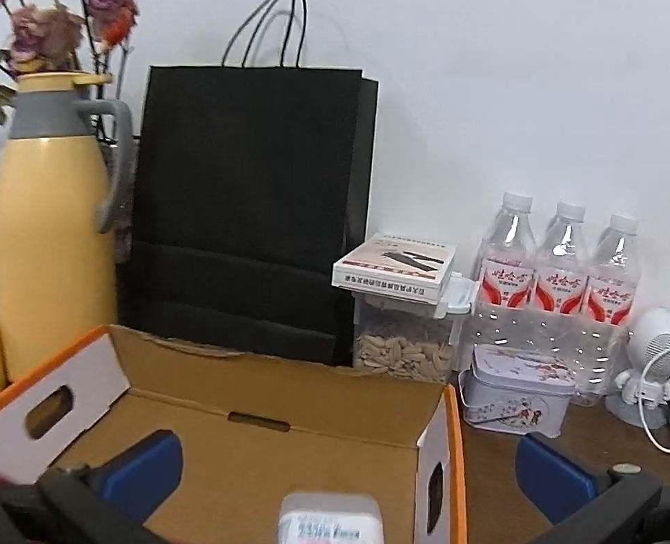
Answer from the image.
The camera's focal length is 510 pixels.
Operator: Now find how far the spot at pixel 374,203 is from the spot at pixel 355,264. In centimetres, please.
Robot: ~15.5 centimeters.
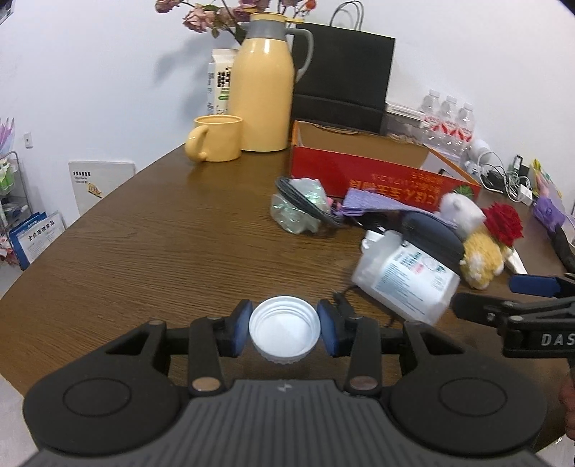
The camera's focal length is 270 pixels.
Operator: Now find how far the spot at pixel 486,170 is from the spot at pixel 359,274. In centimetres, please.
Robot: ~78.8 centimeters.
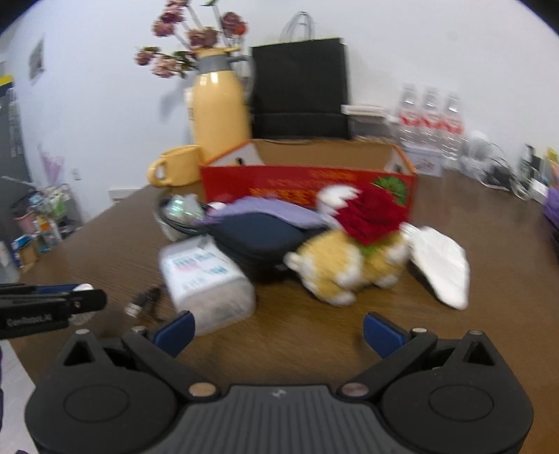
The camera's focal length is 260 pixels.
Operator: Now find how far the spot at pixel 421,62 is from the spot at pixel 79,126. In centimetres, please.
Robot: ~160.7 centimeters.
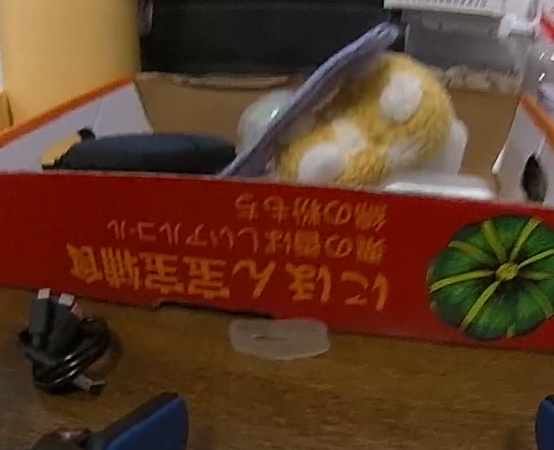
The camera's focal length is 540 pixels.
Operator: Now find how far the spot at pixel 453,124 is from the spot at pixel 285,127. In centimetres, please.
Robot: ~9.8 centimeters.
